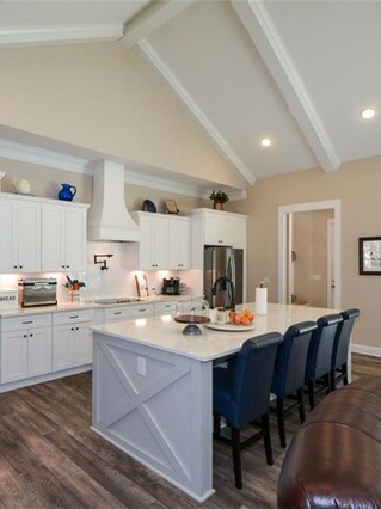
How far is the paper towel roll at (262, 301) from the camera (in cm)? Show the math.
Opposite edges: (261, 287), (260, 315)
Physical size ≈ 29.9 cm
Apparent size = √((261 − 260)² + (315 − 287)²) = 28 px
Focal length ≈ 350 px
Depth = focal length × physical size ÷ apparent size = 350 × 29.9 ÷ 28 = 373.8 cm
